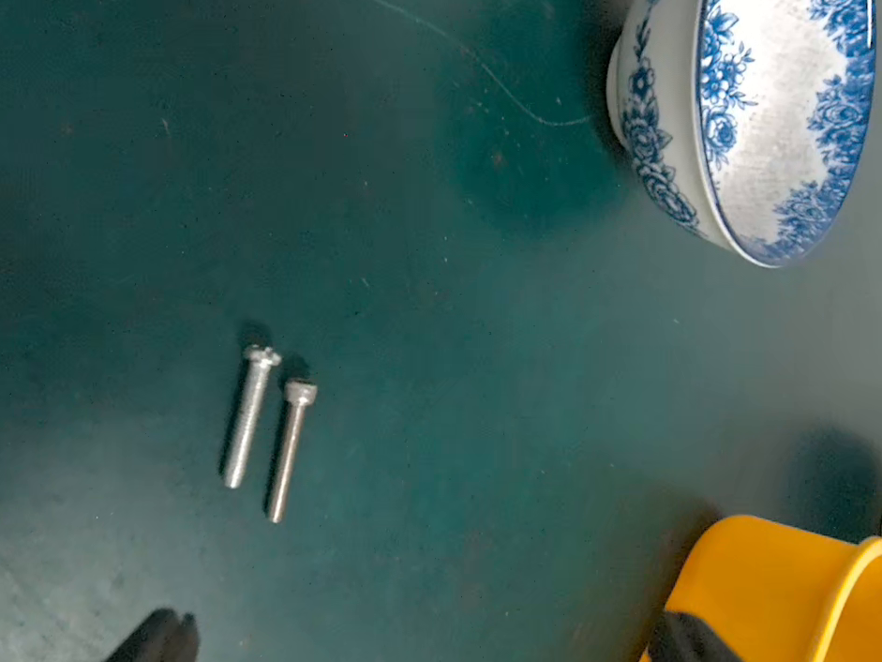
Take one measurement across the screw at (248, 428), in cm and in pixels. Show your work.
Physical size ~ 3.3 cm
Edges: (238, 486), (264, 346)
Size in pixels = sqrt((264 - 238)**2 + (486 - 346)**2) = 142 px
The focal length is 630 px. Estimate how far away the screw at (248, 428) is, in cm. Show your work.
Distance from the camera = focal length * physical size / size in pixels = 630 * 3.3 / 142 = 14.6 cm
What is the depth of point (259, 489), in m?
0.16
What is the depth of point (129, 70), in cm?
13.4
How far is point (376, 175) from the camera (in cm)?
17.2
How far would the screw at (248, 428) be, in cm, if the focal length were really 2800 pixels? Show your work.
Distance from the camera = focal length * physical size / size in pixels = 2800 * 3.3 / 142 = 65.1 cm
